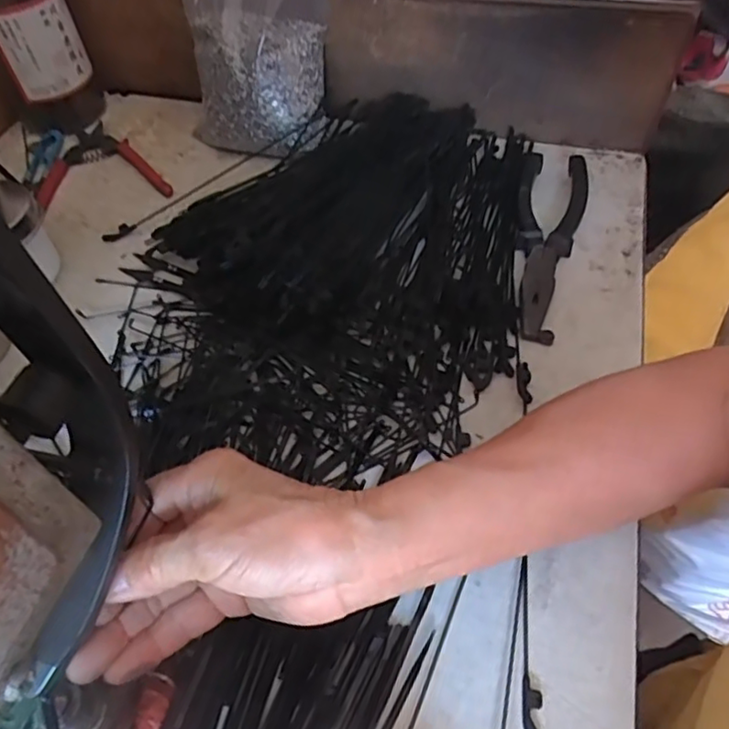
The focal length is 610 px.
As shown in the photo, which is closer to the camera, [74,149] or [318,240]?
[318,240]

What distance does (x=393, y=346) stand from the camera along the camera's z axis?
400 mm

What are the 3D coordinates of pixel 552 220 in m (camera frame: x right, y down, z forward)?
(0.142, -0.109, 0.455)

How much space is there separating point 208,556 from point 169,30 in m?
0.52

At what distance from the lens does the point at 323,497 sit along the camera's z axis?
0.25m

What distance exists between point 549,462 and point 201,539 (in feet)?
0.49

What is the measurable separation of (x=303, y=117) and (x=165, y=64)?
18.0 centimetres

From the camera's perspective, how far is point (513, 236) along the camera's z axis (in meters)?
0.45

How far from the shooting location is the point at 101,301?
0.45m

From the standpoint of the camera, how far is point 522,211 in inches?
18.19

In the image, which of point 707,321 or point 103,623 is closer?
point 103,623

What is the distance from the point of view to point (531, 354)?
0.40 m

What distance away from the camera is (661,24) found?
1.472 ft

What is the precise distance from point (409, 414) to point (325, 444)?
54mm

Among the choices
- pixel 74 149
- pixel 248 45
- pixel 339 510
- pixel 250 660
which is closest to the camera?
pixel 339 510

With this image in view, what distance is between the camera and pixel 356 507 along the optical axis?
243 mm

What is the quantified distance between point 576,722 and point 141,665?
0.19 m

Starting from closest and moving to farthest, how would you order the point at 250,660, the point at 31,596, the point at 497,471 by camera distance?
the point at 31,596
the point at 497,471
the point at 250,660

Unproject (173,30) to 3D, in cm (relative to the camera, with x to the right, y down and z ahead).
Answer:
(-17.6, -30.8, 55.6)

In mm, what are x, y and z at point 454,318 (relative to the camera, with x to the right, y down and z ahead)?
(60, -31, 402)

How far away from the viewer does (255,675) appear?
0.29 metres

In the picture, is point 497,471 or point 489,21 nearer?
point 497,471

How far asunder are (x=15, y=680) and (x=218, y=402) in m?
0.23
